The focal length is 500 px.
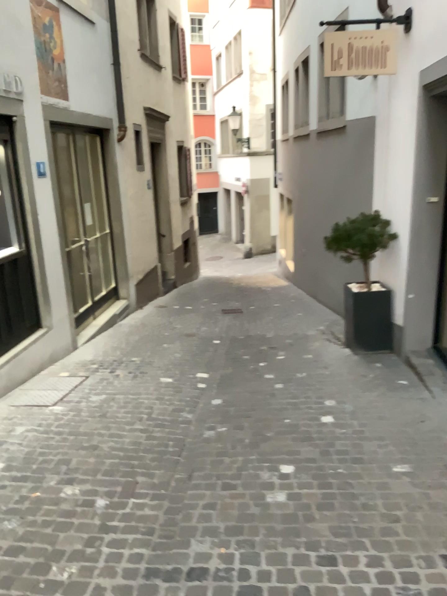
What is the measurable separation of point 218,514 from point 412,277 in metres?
3.09

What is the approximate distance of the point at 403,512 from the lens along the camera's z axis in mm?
2484

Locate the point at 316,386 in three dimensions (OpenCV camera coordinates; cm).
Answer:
(82, 80, 441)

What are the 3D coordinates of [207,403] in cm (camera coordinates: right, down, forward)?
(-14, 88, 413)

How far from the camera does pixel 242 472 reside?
9.76 ft

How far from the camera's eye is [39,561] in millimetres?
2250

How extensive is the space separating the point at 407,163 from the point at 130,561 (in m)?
4.04

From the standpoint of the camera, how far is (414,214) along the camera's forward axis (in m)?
4.58

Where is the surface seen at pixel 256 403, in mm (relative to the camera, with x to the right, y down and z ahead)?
(260, 875, 4090)

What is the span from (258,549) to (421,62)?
3.99m

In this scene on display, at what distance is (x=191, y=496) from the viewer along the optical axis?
275 centimetres

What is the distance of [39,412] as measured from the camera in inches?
155

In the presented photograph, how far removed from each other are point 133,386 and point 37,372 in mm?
1149

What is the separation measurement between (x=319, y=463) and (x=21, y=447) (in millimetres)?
1970

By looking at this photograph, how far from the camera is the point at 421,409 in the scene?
149 inches

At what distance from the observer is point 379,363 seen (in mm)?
4969

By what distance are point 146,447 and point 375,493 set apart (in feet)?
4.89

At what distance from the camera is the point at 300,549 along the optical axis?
7.41 ft
